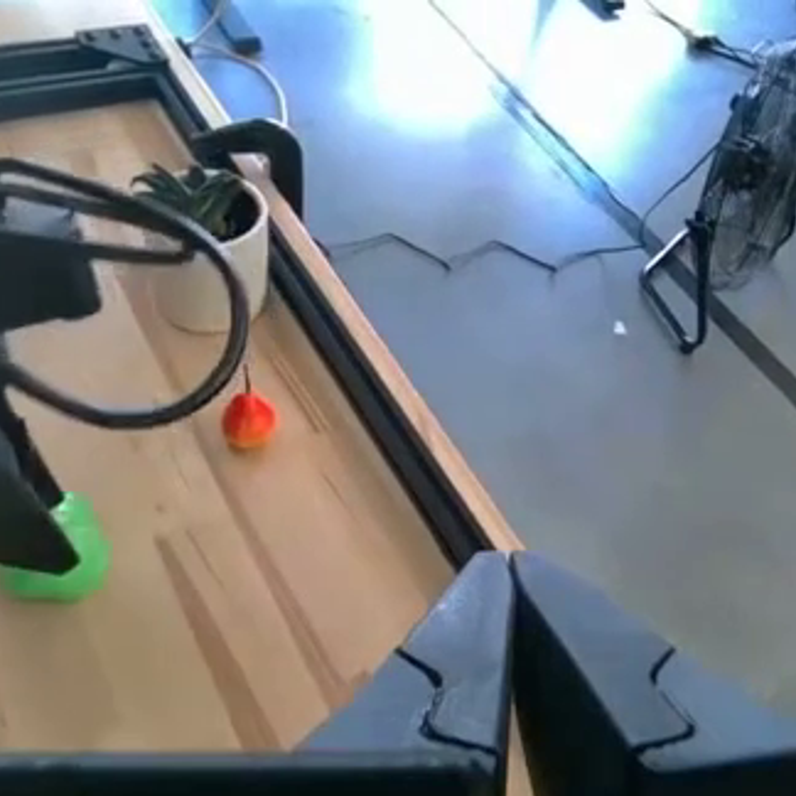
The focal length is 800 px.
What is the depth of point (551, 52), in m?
2.675
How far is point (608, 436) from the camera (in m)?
1.686
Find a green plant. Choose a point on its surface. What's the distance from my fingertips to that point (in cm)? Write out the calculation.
Where the fingertips would meet: pixel (519, 579), depth ≈ 10.9 cm
Green plant: pixel (200, 192), depth ≈ 48.1 cm
Ahead = object depth − fingertip depth = 48.1 − 10.9 = 37.2 cm
Right of the fingertips ≈ -15.8 cm
Down from the fingertips ≈ -17.1 cm
Straight-line distance = √(ahead² + right² + down²) = √(37.2² + (-15.8)² + (-17.1)²) = 43.9 cm
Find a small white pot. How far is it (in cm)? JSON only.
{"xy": [190, 298], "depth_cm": 49.7}
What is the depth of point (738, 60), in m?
2.852
